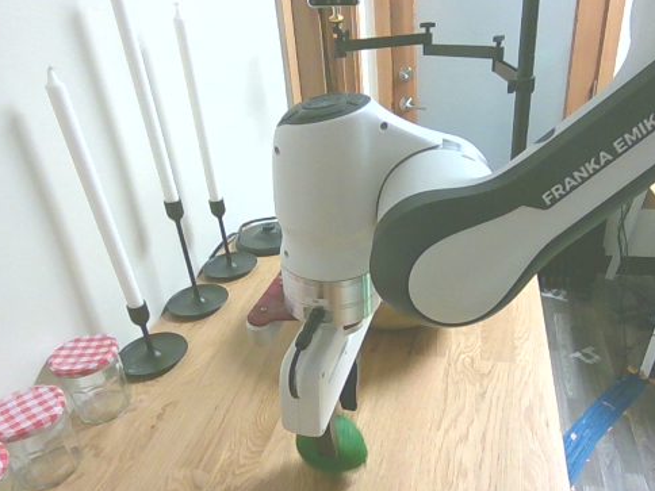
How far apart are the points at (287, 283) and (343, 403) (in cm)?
20.3
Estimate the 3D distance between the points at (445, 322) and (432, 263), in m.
0.046
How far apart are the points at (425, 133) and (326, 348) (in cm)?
18.4
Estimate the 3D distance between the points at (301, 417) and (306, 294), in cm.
9.9
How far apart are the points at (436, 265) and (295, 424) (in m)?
0.200
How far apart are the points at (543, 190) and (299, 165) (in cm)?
16.7
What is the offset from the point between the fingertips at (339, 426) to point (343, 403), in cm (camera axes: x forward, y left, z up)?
1.5, -0.4, 2.1
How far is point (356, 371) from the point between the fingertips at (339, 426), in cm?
6.4
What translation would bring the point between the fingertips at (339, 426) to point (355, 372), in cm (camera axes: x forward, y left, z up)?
-1.2, -1.8, 6.1
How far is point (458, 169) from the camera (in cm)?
35.8
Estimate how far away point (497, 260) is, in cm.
31.6
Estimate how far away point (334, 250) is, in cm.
41.3
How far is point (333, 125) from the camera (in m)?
0.365
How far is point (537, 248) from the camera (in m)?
0.321
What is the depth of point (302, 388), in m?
0.419
